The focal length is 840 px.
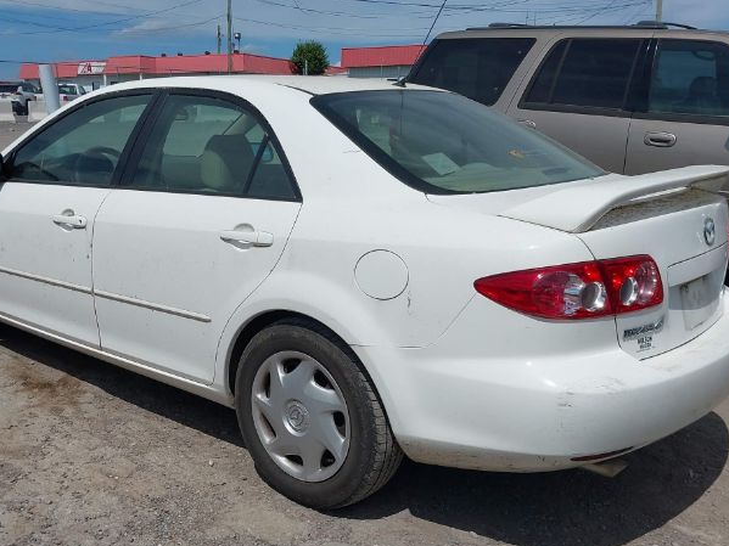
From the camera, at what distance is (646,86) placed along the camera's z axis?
652cm

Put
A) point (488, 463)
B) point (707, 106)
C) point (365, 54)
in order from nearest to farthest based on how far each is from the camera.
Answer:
point (488, 463) → point (707, 106) → point (365, 54)

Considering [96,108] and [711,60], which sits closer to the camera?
[96,108]

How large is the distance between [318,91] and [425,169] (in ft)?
2.17

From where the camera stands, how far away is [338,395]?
302 centimetres

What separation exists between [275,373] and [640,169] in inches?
165

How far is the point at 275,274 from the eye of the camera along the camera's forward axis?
3.14 meters

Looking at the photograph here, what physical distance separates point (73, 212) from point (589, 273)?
96.7 inches

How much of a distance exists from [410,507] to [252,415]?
72 centimetres

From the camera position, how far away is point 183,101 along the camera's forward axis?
12.5ft

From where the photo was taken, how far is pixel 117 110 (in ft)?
13.4

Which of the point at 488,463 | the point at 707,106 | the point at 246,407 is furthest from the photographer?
the point at 707,106

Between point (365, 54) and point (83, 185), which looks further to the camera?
point (365, 54)

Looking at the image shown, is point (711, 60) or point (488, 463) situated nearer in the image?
point (488, 463)

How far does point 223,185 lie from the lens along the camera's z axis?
11.4ft

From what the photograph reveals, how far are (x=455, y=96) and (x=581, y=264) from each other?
1771 mm

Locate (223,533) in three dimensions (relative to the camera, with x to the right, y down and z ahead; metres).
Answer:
(-0.52, 0.96, 3.06)

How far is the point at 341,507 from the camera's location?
10.4 feet

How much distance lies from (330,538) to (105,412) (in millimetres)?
1595

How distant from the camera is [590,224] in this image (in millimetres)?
2708

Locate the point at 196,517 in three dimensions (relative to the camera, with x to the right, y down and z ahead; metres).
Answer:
(-0.64, 0.94, 3.16)

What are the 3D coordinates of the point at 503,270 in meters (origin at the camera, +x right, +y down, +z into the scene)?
(0.43, -0.01, 2.66)

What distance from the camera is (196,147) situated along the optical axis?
3707mm
